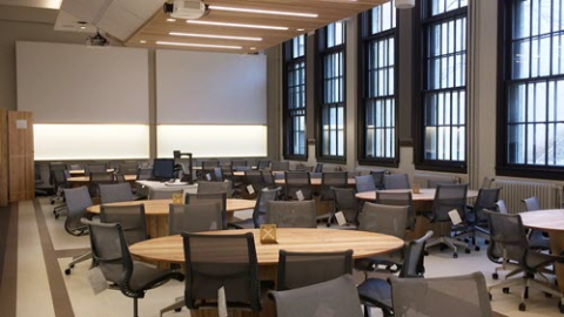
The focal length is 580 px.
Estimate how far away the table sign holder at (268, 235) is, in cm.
427.3
